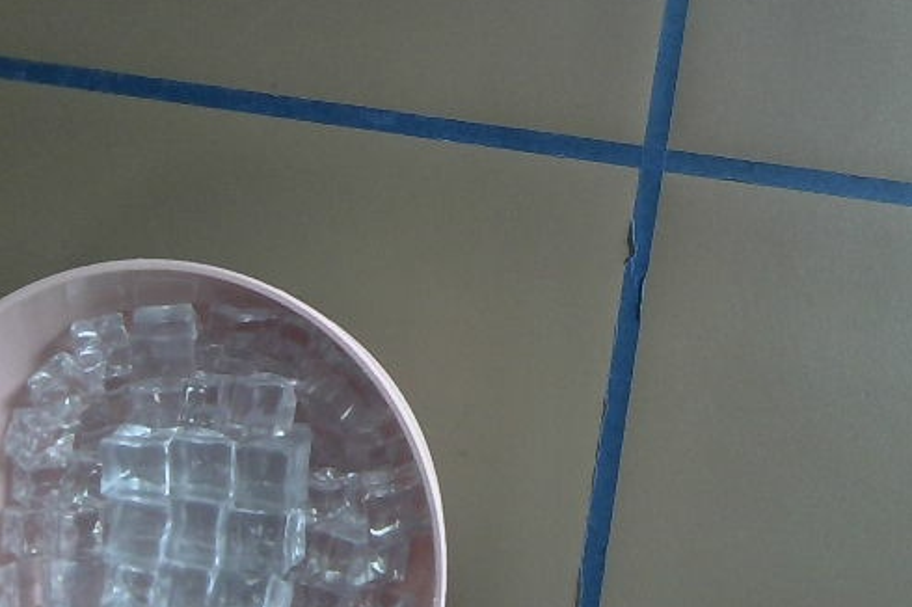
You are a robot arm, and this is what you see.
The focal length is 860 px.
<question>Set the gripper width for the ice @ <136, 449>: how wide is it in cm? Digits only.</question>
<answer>2.5</answer>
